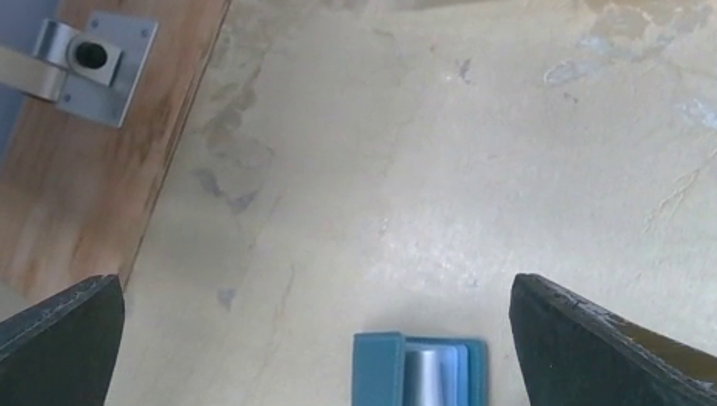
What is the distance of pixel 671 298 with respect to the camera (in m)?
0.347

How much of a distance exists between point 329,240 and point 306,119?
93 millimetres

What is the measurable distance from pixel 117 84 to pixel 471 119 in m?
0.328

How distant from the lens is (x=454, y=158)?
0.421m

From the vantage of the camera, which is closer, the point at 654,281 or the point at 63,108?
the point at 654,281

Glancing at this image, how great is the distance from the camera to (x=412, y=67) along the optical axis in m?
0.450

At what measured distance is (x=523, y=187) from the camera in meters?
0.396

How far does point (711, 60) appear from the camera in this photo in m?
0.359

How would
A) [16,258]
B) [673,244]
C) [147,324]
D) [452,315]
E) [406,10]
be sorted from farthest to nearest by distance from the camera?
[16,258] → [147,324] → [406,10] → [452,315] → [673,244]

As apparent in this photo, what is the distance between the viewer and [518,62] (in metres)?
0.413

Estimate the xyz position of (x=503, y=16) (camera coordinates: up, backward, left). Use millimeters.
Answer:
(118, -424, -91)

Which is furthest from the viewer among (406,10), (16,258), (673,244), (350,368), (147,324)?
(16,258)

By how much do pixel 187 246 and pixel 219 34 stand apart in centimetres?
17.7

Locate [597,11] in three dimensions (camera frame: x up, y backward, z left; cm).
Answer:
(11.2, -39.4, -13.9)

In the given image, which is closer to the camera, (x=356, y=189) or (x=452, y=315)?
(x=452, y=315)

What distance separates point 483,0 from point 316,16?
131mm

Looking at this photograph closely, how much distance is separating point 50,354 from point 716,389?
9.6cm

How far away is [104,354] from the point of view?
13.3 centimetres

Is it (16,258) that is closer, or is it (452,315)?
(452,315)

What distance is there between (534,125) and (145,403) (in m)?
0.350

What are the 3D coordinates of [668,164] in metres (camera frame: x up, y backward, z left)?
(0.021, -0.360, -0.162)

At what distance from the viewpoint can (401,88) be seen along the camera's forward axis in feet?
1.479

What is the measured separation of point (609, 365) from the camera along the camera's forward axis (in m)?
0.100
